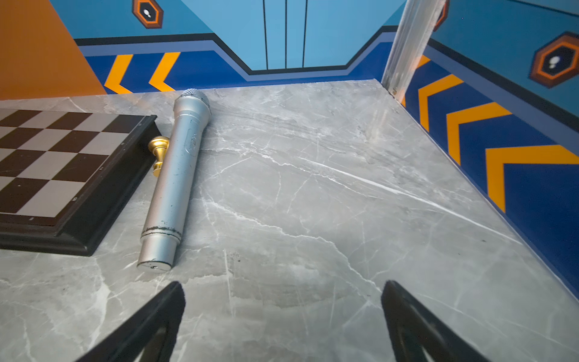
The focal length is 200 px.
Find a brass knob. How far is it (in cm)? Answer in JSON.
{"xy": [159, 142], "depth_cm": 24.5}
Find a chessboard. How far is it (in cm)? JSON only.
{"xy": [77, 160], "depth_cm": 20.8}
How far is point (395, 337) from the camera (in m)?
0.084
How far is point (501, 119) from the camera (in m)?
0.259
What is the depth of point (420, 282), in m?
0.170
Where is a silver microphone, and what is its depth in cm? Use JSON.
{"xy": [161, 234], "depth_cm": 16.9}
